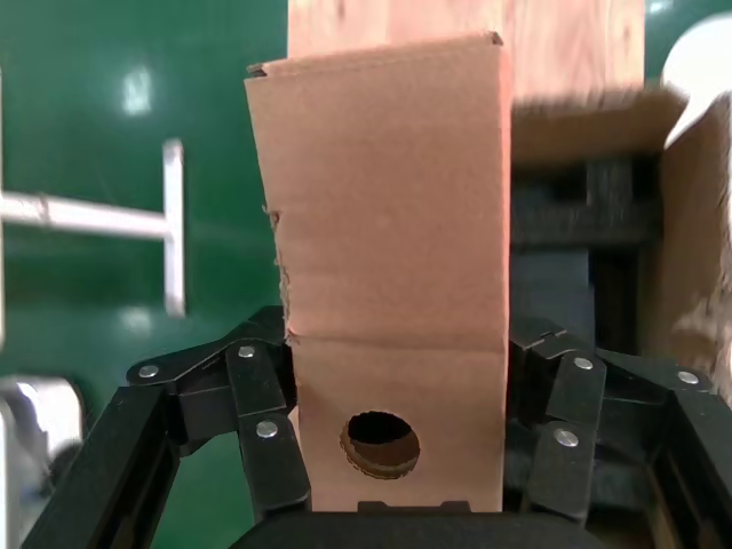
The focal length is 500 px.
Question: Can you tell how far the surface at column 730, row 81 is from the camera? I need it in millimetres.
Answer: 431 mm.

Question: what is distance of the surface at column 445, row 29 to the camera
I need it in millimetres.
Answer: 513 mm.

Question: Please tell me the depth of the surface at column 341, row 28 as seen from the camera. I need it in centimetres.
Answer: 55.1 cm.

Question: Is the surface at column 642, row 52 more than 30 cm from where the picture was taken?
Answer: Yes.

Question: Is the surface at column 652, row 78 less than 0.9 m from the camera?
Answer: Yes.

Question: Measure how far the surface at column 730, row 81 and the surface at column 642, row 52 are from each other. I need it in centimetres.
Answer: 7.6 cm.

